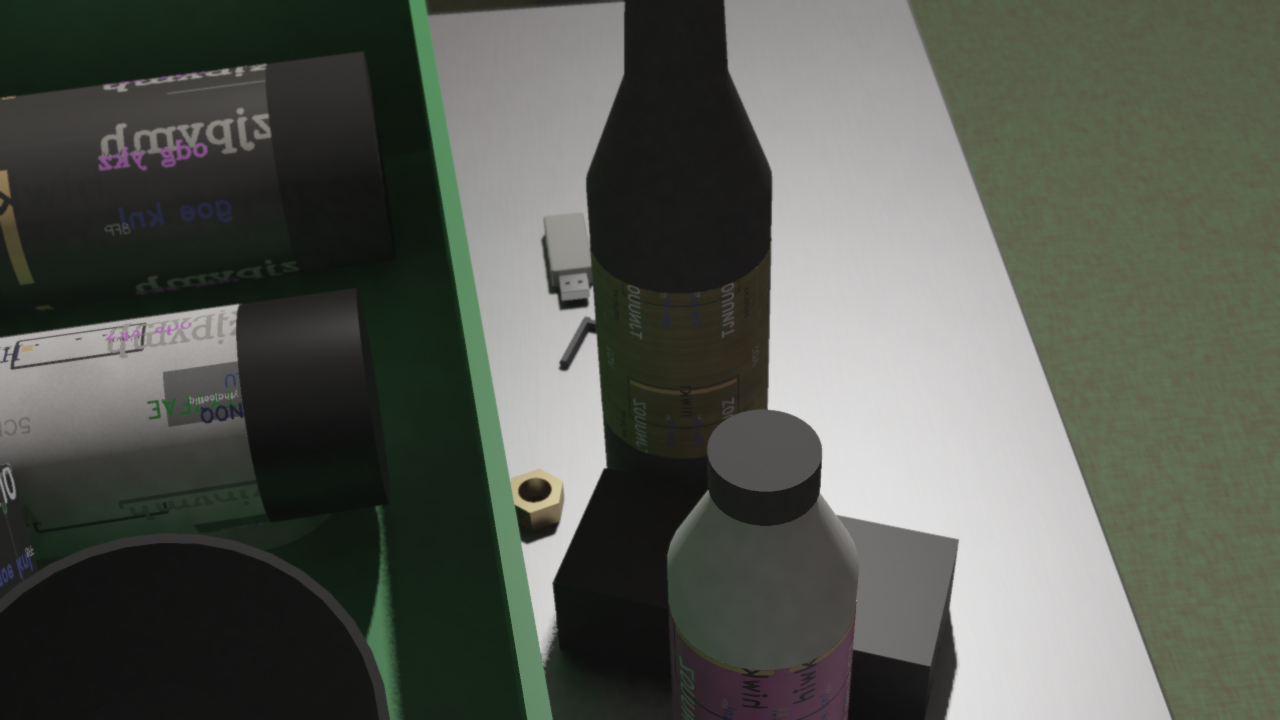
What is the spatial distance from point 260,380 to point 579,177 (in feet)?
0.871

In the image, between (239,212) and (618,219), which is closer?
(618,219)

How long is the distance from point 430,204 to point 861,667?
0.327 m

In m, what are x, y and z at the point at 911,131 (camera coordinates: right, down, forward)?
(0.128, -0.108, 0.790)

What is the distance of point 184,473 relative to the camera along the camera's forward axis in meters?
0.541

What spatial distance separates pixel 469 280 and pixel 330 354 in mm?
54

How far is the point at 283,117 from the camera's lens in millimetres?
665

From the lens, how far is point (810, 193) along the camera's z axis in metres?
0.757

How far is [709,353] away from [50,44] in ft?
1.142

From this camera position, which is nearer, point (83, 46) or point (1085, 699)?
point (1085, 699)

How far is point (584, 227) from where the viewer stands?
0.730m

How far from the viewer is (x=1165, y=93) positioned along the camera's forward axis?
1967mm

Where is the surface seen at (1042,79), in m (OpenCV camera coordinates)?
(0.480, -0.334, 1.998)

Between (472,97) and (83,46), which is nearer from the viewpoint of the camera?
(83,46)

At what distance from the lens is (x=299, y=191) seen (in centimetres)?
66.5

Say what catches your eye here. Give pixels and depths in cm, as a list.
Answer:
- plug (569, 254): 71.6 cm
- bottle (762, 582): 44.2 cm

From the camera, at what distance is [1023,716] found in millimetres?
546

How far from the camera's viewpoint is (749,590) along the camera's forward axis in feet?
1.455
